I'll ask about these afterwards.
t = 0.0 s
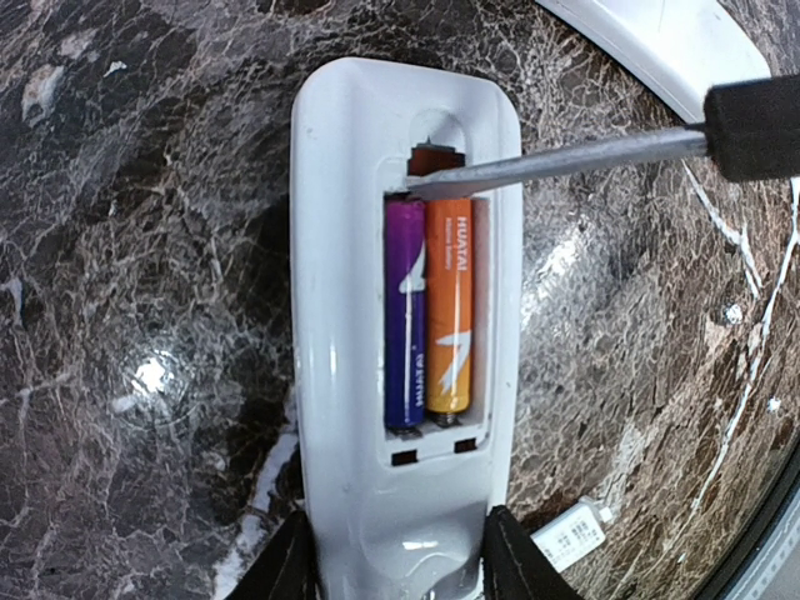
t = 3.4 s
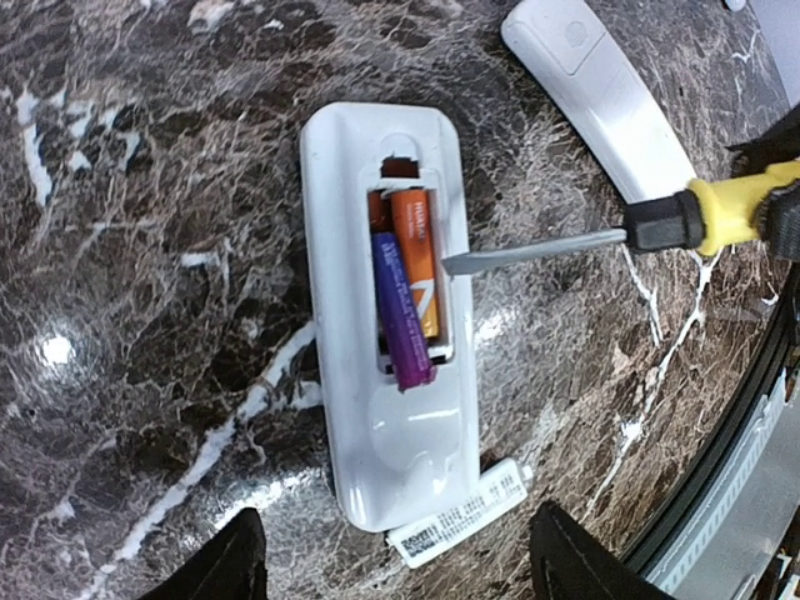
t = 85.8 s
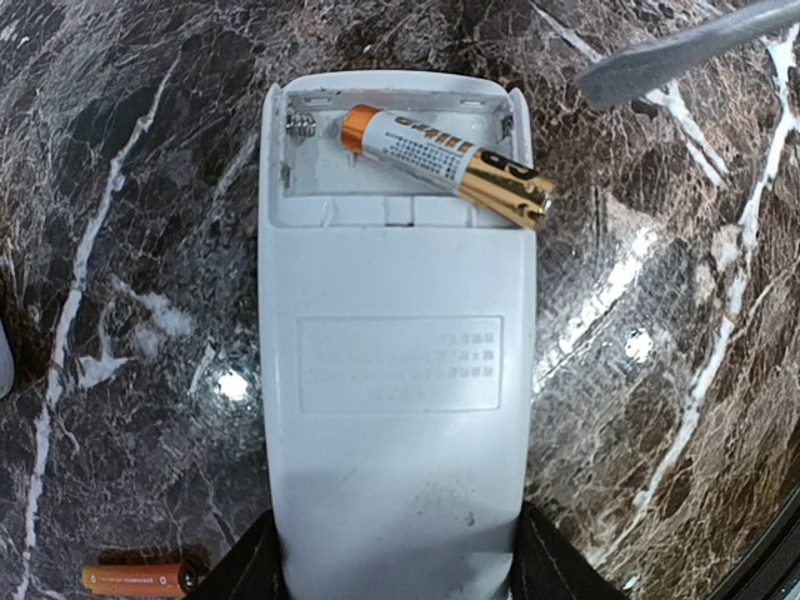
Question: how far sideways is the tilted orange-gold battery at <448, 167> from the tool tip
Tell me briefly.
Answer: Something like 8 mm to the right.

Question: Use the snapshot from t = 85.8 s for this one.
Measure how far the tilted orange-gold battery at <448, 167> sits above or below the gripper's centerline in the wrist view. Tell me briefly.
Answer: Offset is 79 mm up.

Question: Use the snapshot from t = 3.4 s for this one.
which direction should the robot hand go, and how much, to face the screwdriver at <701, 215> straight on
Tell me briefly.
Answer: Adjust 70 mm to the right and 72 mm up.

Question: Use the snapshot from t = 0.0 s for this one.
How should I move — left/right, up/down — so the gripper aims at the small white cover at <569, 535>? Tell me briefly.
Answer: Translate 53 mm to the right and 25 mm down.

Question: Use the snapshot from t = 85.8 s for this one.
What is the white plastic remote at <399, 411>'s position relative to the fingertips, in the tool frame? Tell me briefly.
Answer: 1 mm to the left, 37 mm up and 0 mm forward, gripper frame.

